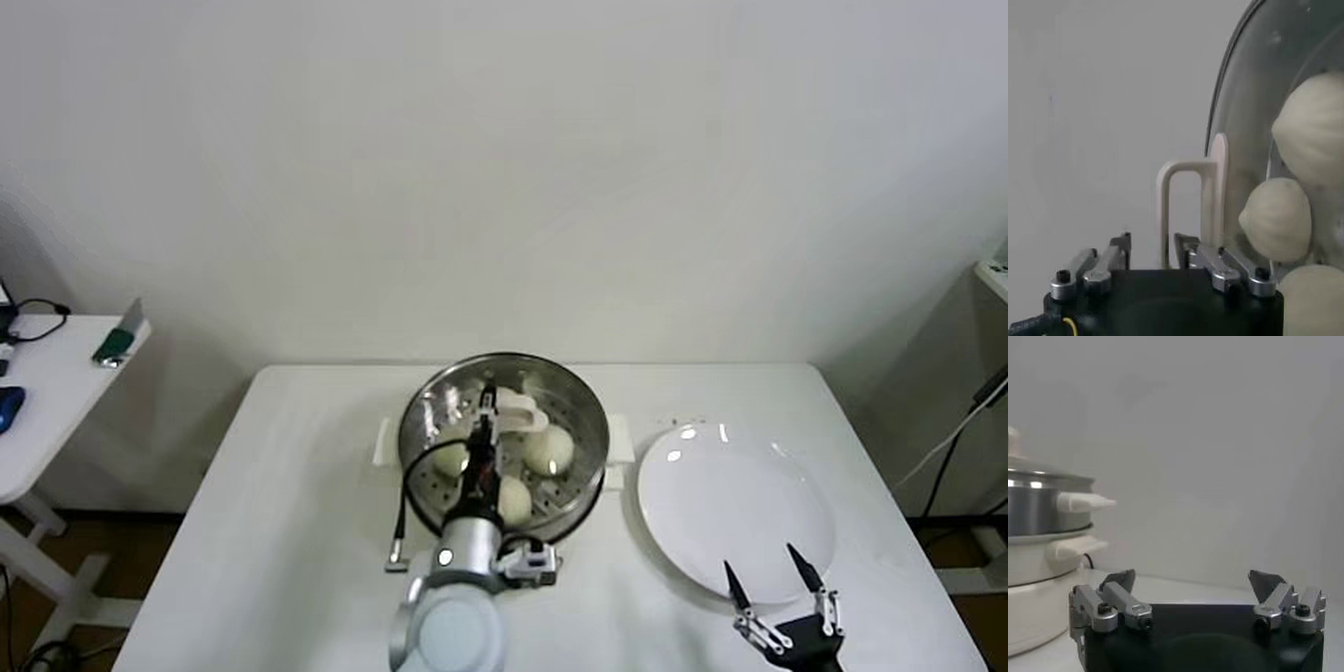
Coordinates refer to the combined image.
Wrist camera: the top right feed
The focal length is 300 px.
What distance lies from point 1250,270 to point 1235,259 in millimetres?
16

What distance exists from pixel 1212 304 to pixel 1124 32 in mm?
499

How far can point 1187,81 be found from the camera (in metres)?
0.537

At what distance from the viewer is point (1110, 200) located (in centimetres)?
51.9

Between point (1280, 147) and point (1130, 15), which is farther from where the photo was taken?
point (1130, 15)

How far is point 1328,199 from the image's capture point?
248 mm

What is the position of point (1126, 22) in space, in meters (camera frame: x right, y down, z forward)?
(-0.087, -0.257, 0.524)

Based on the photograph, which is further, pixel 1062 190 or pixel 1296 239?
pixel 1062 190

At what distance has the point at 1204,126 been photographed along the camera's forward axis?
21.26 inches

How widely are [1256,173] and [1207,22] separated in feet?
1.138

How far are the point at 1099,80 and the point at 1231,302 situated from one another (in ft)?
1.506

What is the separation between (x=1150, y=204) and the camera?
0.529 m

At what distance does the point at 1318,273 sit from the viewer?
22.1cm

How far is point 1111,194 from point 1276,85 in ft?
1.111

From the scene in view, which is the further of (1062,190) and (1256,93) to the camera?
(1062,190)

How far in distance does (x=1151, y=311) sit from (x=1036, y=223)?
438mm

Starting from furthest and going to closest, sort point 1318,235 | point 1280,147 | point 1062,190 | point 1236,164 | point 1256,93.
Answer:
point 1062,190, point 1236,164, point 1256,93, point 1318,235, point 1280,147

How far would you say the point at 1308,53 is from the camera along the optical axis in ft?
0.807

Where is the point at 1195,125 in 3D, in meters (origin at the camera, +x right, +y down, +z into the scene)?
(0.032, -0.075, 0.538)

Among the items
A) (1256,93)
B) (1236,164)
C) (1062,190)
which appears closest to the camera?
(1256,93)

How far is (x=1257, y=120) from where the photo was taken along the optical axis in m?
0.295

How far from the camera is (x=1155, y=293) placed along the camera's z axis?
0.146 meters

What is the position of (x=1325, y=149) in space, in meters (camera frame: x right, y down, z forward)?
(0.091, -0.011, 0.196)
